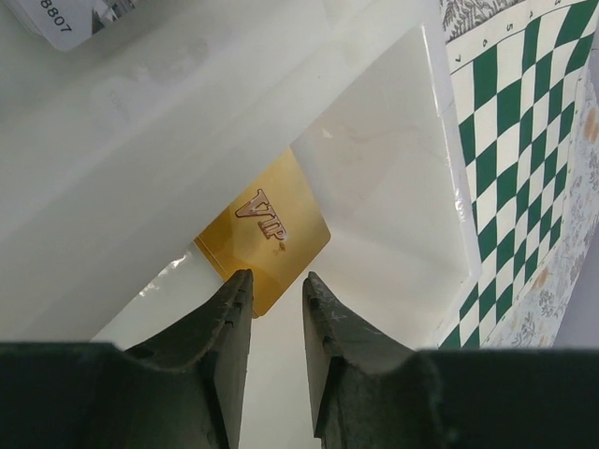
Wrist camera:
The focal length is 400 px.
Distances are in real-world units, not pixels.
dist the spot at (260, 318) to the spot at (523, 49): 0.297 m
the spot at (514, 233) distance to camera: 0.414 m
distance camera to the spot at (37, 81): 0.109 m
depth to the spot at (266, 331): 0.201 m
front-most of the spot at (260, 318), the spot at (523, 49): the spot at (260, 318)
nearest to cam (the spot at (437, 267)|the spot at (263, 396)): the spot at (437, 267)
